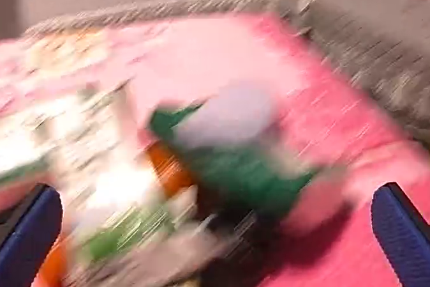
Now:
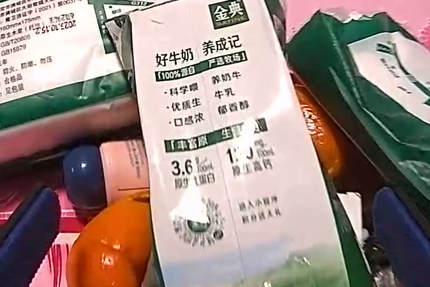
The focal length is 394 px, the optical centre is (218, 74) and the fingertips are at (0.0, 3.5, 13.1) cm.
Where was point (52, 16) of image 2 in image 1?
[8, 130]
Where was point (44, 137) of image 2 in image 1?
[16, 194]
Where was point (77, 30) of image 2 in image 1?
[24, 135]
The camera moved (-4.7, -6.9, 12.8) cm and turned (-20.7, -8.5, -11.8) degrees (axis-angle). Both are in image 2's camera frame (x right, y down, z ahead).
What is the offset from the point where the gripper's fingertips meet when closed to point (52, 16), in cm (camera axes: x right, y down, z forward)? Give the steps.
Same point in image 1: (8, 130)
Lens distortion: too large to triangulate
Estimated depth ≈ 18.6 cm
Right of the camera ≈ -8.5 cm
Down from the camera ≈ -2.9 cm
Offset = (right, down, depth) - fingertips = (-8.5, -2.9, 18.6) - (0.0, 3.5, 13.1) = (-8.5, -6.4, 5.5) cm
Between the fingers? no
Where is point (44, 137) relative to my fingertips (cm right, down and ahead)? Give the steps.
Same point in image 1: (16, 194)
Lens distortion: too large to triangulate
Estimated depth ≈ 17.0 cm
Right of the camera ≈ -8.2 cm
Down from the camera ≈ 2.9 cm
Offset = (right, down, depth) - fingertips = (-8.2, 2.9, 17.0) - (0.0, 3.5, 13.1) = (-8.2, -0.6, 3.9) cm
Between the fingers? no
